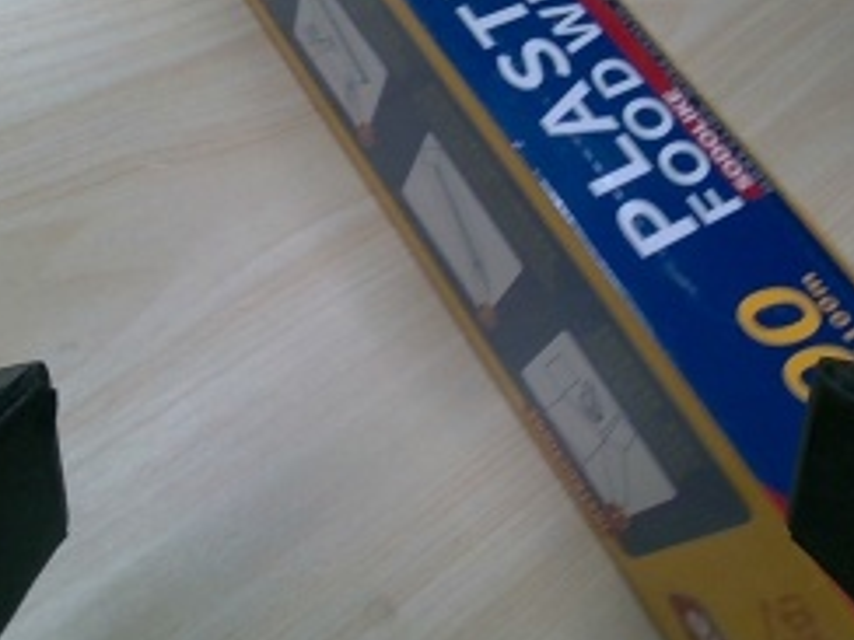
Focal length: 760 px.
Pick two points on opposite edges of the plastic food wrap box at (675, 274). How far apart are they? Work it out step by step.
Real size: about 6.7 cm
Edges: (504, 386), (785, 203)
Apparent size = sqrt((785 - 504)^2 + (386 - 203)^2) = 335 px
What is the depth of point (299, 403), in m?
0.166
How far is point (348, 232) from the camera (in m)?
0.188
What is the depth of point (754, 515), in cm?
12.3
